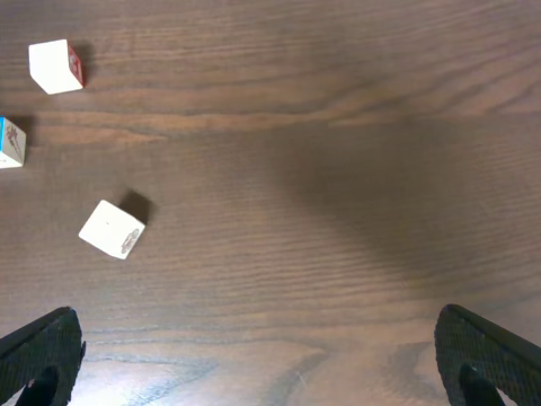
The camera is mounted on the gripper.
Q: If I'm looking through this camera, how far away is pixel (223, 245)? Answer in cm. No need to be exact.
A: 28 centimeters
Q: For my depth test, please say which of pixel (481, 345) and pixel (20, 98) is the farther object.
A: pixel (20, 98)
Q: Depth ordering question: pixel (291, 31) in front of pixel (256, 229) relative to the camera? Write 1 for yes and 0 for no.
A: 0
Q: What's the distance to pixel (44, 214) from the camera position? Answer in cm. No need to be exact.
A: 28 centimeters
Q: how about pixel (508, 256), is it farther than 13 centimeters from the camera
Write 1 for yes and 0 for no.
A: 1
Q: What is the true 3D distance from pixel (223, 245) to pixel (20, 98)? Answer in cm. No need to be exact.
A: 22 centimeters
